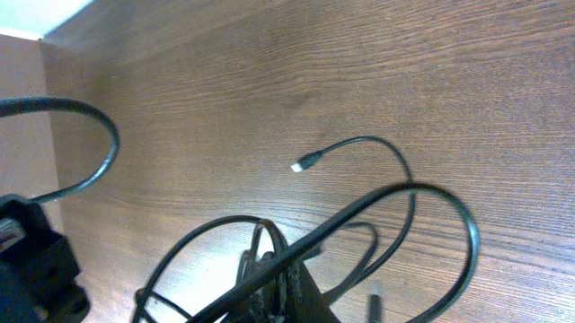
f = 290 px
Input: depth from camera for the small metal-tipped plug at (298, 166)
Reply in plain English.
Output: The camera is 0.345 metres from the small metal-tipped plug at (298, 166).
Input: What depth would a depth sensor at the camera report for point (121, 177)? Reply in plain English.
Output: I'd say 0.592 metres.
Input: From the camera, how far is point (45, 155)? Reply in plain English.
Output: About 0.782 metres.
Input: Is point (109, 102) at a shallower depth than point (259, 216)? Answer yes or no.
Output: no
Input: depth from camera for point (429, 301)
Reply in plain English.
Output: Somewhere near 0.275 metres.
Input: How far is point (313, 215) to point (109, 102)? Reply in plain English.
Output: Roughly 0.501 metres in a straight line.
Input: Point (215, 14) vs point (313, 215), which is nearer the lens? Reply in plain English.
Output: Point (313, 215) is closer.
